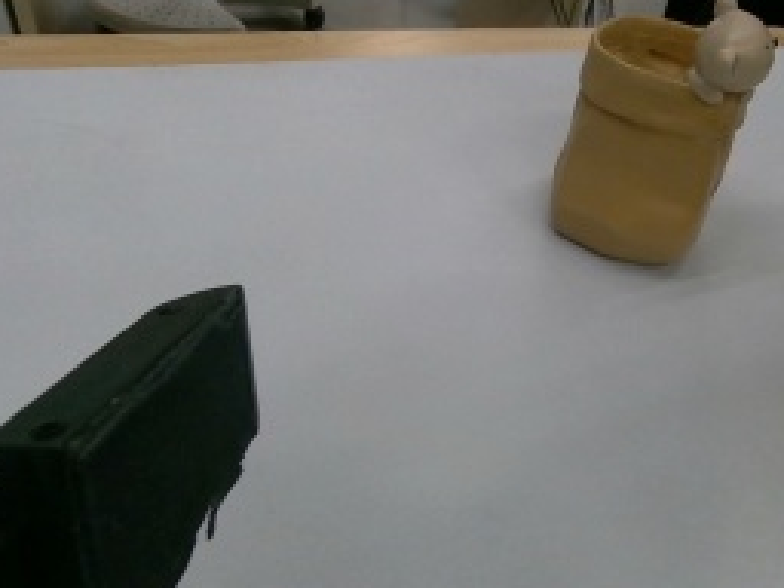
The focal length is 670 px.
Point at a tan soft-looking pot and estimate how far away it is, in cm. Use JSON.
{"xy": [647, 139], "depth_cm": 24.6}
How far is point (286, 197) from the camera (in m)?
0.277
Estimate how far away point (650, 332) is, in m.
0.248
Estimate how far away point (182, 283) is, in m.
0.229
